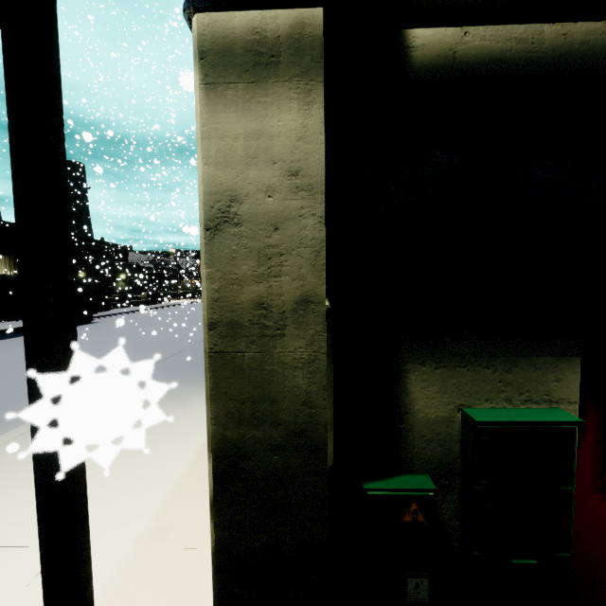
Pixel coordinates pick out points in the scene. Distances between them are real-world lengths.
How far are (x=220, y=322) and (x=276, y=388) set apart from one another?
664 millimetres

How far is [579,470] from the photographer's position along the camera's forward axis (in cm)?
261

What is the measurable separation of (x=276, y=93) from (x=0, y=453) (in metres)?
7.38

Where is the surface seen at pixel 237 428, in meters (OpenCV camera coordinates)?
(-0.51, 0.97, 2.34)

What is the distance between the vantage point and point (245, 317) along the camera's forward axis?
2.28m

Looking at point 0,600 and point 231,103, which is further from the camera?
point 0,600

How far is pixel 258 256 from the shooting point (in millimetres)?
2252

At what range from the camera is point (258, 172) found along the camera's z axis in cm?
221

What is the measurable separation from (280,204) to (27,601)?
4.27 metres

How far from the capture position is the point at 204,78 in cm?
218

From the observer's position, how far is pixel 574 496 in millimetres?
2512

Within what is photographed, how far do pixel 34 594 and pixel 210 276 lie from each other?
355 cm

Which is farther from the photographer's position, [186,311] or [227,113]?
[186,311]

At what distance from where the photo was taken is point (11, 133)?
1622mm

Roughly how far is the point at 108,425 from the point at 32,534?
5.19 metres

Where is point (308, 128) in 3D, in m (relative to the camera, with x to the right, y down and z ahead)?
(0.04, -1.26, 2.18)

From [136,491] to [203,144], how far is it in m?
4.65

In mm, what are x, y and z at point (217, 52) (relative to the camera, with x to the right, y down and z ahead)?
(-613, -1790, 2166)

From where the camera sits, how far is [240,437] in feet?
7.70

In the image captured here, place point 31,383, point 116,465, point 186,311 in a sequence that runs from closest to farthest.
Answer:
point 31,383
point 116,465
point 186,311

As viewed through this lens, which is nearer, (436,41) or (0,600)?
(436,41)

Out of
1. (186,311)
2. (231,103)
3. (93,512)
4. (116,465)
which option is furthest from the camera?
(186,311)

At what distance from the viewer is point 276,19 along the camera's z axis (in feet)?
7.02
